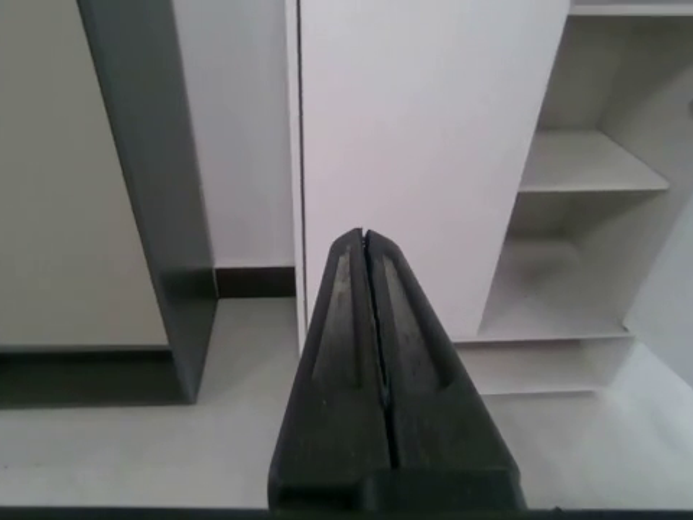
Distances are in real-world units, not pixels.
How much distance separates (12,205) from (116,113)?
0.493ft

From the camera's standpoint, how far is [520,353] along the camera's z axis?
70.2cm

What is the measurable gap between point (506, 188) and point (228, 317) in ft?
1.680

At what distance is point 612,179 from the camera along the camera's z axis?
0.560 metres

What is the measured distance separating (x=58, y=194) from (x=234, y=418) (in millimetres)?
361

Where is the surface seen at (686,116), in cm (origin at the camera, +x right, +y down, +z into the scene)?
(37.1, -15.7, 53.3)

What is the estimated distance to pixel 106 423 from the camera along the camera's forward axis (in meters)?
0.622

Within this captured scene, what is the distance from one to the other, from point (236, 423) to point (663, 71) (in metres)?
0.682

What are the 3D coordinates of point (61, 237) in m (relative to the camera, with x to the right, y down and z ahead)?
(-0.295, -0.023, 0.474)

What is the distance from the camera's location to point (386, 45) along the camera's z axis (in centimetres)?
39.2

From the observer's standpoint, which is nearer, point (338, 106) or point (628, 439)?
point (338, 106)

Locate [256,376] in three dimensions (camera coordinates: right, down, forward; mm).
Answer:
(-136, 173, 699)

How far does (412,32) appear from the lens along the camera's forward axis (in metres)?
0.388

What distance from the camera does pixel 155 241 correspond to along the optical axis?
1.661 feet

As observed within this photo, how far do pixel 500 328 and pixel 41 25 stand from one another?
1.886 feet

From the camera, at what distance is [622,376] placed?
0.677m

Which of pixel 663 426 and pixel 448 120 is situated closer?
pixel 448 120

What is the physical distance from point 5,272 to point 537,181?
0.601 meters

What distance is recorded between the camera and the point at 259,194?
0.731 m

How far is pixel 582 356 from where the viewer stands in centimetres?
70.1

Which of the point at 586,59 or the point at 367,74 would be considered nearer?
the point at 367,74
